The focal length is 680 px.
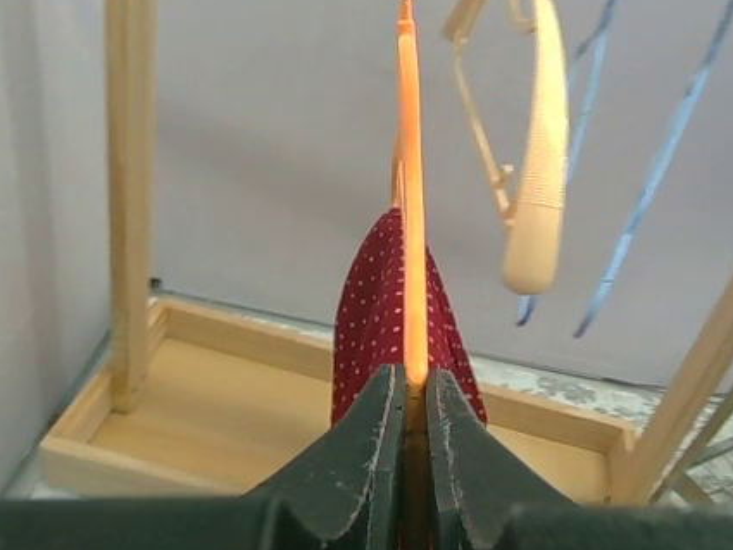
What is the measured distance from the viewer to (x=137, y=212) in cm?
58.9

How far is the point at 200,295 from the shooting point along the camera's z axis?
0.911 meters

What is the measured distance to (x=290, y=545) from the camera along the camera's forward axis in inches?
1.61

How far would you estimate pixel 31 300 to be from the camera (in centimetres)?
63.6

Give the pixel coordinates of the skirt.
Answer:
[375,312]

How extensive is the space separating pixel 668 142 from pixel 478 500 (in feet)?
2.518

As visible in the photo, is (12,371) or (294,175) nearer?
(12,371)

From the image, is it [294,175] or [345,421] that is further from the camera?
[294,175]

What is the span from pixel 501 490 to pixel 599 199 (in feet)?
2.526

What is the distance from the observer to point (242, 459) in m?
0.683

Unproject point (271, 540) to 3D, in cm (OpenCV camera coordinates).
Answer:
(-0.5, 1.5, 3.9)

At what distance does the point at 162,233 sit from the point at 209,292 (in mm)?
97

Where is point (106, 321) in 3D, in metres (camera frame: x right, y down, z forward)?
(-0.310, 0.056, 0.832)

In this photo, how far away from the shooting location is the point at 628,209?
79.8 cm

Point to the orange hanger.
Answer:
[411, 192]

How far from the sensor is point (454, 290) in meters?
0.874

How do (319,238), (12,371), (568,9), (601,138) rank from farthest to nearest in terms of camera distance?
(319,238)
(601,138)
(568,9)
(12,371)

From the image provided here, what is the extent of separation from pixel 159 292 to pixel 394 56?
0.436m

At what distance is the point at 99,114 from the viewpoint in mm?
697
